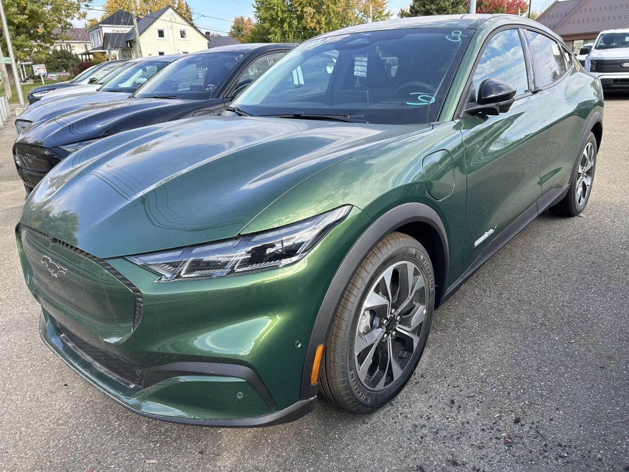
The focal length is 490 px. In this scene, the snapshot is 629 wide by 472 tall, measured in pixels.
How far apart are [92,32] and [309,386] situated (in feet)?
284

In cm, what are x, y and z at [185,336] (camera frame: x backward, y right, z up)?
(-165, -43, -34)

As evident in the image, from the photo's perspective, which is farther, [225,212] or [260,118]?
[260,118]

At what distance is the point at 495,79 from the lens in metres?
2.58

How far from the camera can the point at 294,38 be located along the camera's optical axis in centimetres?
4934

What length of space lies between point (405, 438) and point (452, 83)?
1.75 metres

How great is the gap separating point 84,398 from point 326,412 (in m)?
1.20

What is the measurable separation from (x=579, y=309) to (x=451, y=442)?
1.49 m

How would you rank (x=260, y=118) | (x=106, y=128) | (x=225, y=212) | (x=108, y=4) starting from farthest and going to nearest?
(x=108, y=4), (x=106, y=128), (x=260, y=118), (x=225, y=212)

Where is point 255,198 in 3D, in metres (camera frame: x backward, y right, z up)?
(-1.75, -0.21, 0.14)

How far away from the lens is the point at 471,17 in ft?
9.96

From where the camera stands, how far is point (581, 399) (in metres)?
2.23

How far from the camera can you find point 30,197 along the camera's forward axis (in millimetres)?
2400

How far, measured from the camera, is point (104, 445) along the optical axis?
210 cm

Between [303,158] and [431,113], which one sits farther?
[431,113]

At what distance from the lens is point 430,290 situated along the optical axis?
2.33 metres

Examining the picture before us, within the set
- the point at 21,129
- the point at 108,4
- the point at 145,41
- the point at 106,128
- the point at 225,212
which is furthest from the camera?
the point at 108,4

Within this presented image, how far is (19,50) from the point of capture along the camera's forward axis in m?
36.1

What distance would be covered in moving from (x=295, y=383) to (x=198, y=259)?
56cm

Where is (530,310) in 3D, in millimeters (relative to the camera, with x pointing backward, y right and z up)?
(-3014, 1334, -463)

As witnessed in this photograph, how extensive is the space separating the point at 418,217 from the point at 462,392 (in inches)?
35.1

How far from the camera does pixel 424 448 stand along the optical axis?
78.8 inches

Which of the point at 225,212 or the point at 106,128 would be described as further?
the point at 106,128
